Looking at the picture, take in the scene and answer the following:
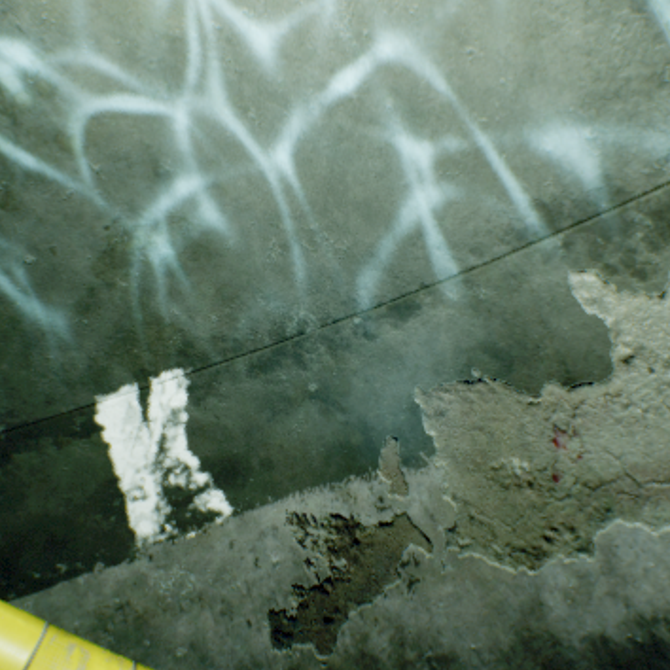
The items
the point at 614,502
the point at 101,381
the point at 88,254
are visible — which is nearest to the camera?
the point at 614,502

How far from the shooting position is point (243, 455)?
12.1ft

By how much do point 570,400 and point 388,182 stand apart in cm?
145

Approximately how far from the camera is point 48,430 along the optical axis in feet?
11.9

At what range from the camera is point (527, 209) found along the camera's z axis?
302cm

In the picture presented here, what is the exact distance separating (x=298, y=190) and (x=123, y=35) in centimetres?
111

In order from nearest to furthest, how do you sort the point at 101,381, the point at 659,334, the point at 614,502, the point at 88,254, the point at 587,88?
1. the point at 587,88
2. the point at 659,334
3. the point at 614,502
4. the point at 88,254
5. the point at 101,381

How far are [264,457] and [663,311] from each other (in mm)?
2270

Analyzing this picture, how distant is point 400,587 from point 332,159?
2436mm

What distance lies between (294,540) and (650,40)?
120 inches

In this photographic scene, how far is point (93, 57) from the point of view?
8.97 feet

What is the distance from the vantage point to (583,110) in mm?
2716

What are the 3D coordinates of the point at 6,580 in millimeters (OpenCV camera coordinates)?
(-1982, 1478, 3542)

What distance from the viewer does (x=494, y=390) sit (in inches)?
130

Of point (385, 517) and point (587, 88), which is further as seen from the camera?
point (385, 517)

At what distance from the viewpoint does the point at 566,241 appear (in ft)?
9.80

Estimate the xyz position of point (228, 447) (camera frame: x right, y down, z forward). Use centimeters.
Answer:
(-66, 70, 369)

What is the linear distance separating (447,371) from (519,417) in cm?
44

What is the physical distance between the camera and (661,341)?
2865mm

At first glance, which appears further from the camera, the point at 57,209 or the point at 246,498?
the point at 246,498

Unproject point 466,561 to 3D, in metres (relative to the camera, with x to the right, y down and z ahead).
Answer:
(0.73, 1.27, 3.43)

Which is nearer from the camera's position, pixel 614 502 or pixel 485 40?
pixel 485 40

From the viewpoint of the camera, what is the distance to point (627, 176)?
2.76 metres
